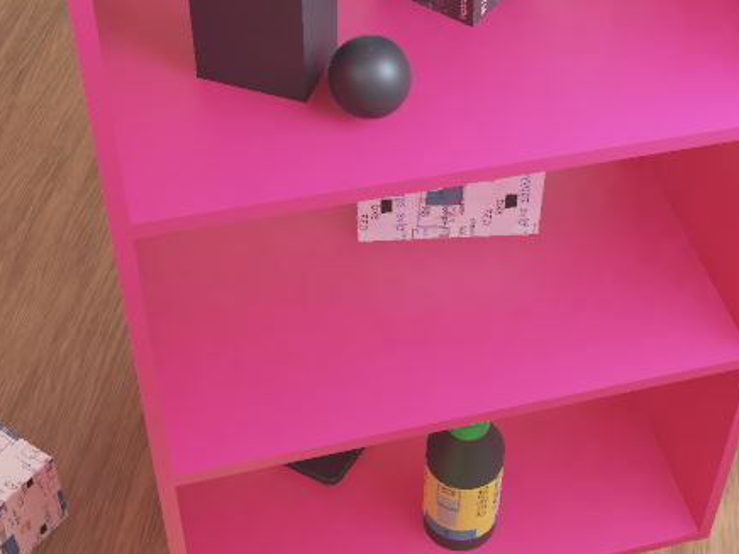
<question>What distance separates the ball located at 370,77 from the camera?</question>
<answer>689 millimetres</answer>
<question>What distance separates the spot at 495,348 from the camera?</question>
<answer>883 millimetres</answer>
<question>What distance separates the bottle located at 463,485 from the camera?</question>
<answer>958 millimetres</answer>
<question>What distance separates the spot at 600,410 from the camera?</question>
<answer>1104 millimetres</answer>
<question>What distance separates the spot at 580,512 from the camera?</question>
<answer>1041 millimetres</answer>
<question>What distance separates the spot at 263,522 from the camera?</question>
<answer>1038 millimetres</answer>
